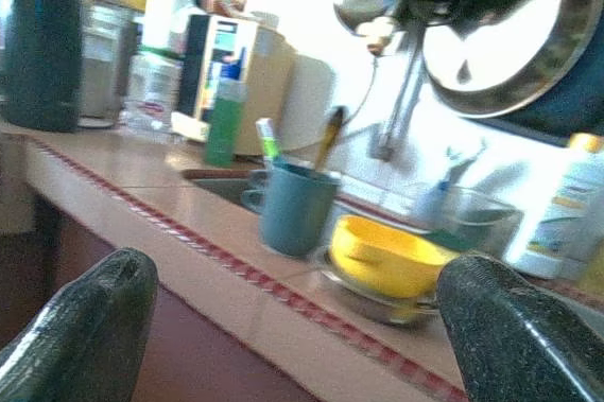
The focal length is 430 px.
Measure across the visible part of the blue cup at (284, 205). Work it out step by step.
Actual span ≈ 10.5 cm
Opposite edges: (270, 246), (298, 166)
Span in the image = sqrt((298 - 270)^2 + (246 - 166)^2) = 85 px
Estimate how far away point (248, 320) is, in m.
0.434
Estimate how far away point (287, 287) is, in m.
0.417
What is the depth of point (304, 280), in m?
0.441
